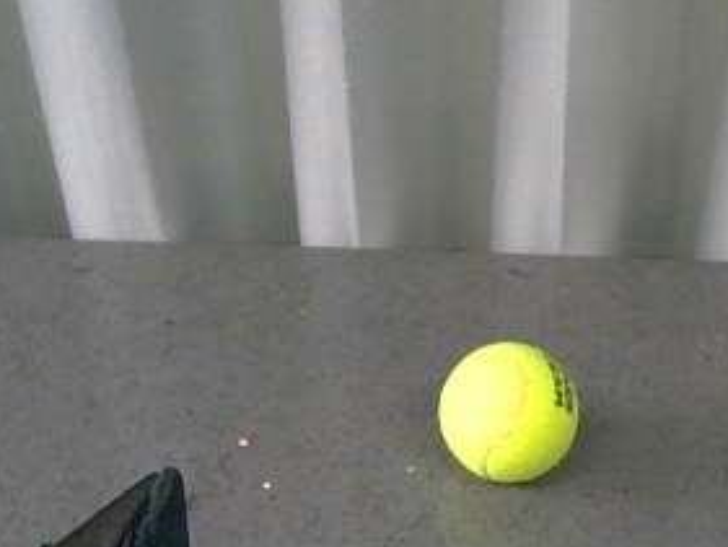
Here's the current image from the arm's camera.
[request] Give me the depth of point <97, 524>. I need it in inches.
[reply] 3.6 in.
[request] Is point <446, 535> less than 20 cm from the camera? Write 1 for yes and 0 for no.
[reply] 0
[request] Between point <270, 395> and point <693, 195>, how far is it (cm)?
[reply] 32.6 cm.
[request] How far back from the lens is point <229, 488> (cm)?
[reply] 51.2 cm.
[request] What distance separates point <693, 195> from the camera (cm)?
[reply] 69.6 cm.
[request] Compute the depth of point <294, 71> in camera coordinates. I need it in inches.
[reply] 26.2 in.
